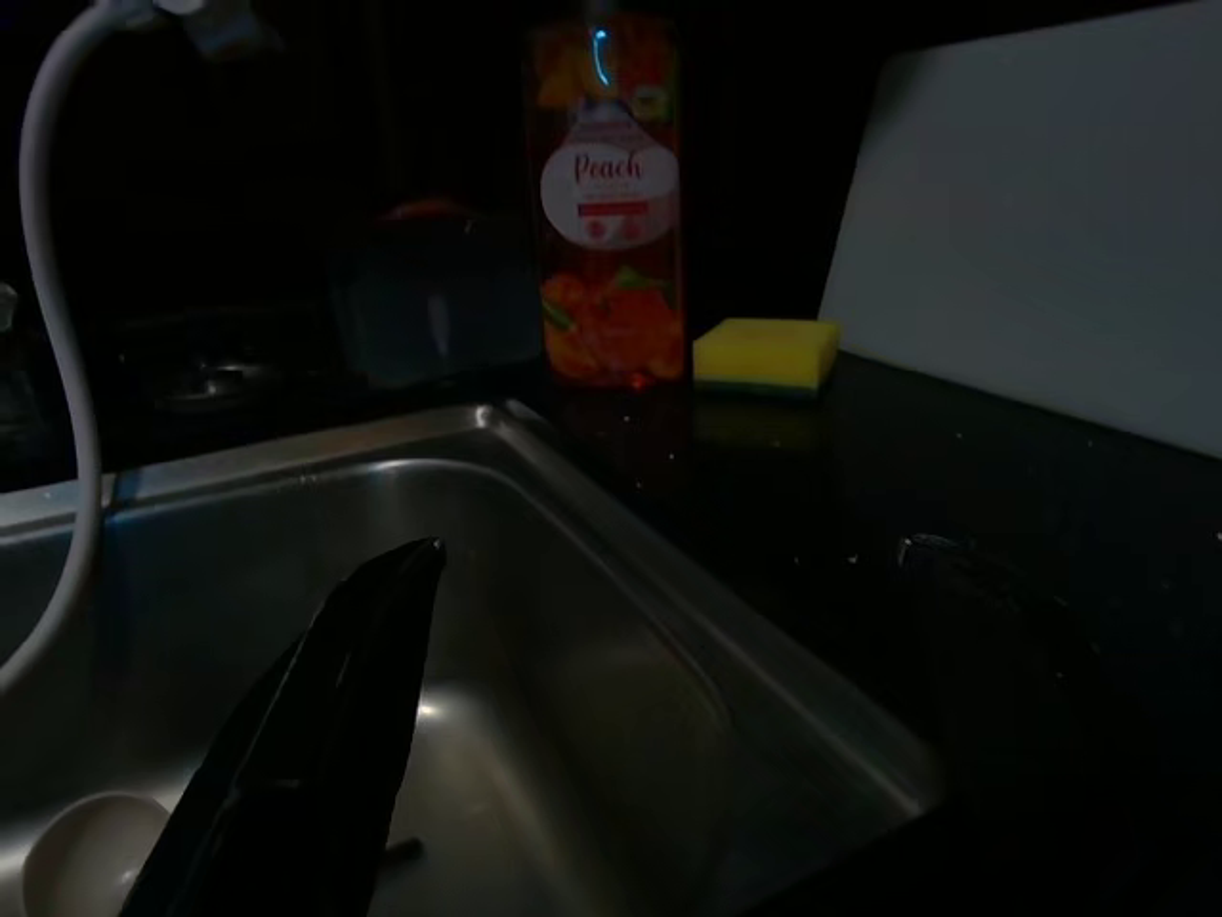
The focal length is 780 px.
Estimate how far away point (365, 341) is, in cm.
48.8
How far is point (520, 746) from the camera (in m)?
0.461
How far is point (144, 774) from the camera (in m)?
0.454
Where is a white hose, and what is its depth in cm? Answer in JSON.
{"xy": [69, 48], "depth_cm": 31.7}
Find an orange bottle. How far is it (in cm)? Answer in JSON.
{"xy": [600, 75], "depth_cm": 40.4}
